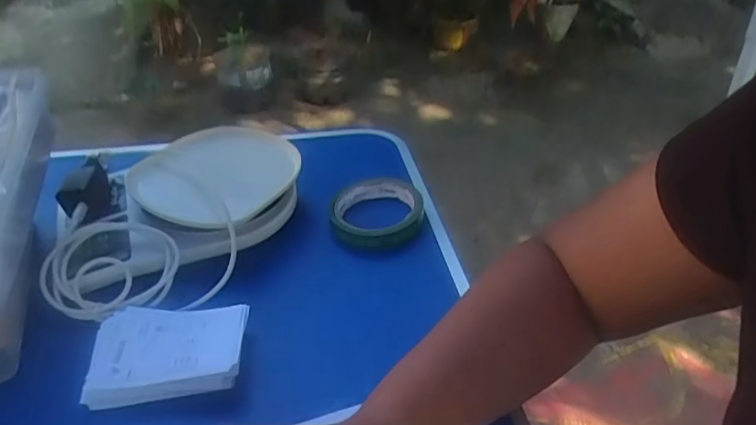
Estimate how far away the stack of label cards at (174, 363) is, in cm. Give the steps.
Edges: (91, 358), (240, 356)
Actual size ~ 11.0 cm
Size in pixels = sqrt((240 - 91)**2 + (358 - 356)**2) = 149 px
Focal length ~ 540 px
Depth = focal length * actual size / size in pixels = 540 * 11.0 / 149 = 39.9 cm
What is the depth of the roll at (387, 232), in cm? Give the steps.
Edges: (329, 213), (424, 212)
Actual size ~ 9.2 cm
Size in pixels = sqrt((424 - 329)**2 + (213 - 212)**2) = 95 px
Depth = focal length * actual size / size in pixels = 540 * 9.2 / 95 = 52.3 cm
